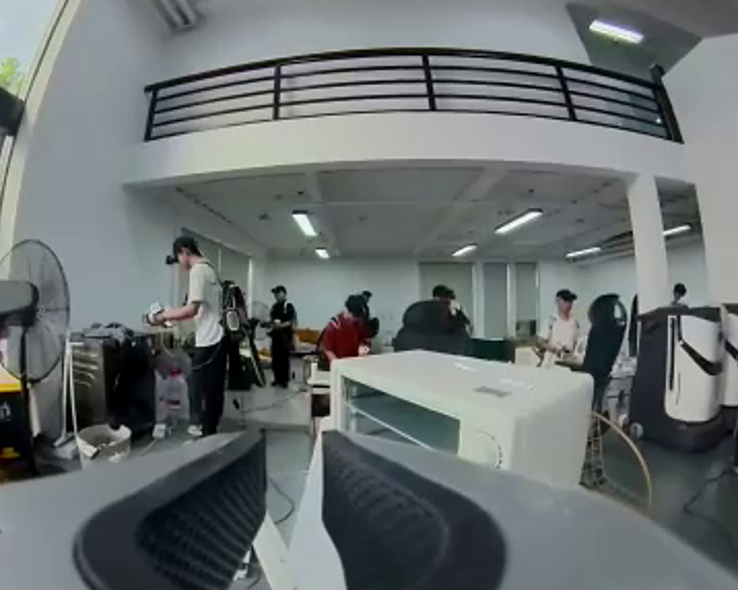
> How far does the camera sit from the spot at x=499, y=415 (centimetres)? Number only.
36
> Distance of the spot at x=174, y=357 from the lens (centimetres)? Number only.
275
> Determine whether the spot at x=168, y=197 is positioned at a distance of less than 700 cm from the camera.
Yes
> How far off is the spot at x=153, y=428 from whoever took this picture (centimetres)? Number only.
214
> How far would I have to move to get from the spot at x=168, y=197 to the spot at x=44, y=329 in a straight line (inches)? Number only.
105
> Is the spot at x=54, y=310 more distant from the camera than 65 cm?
Yes
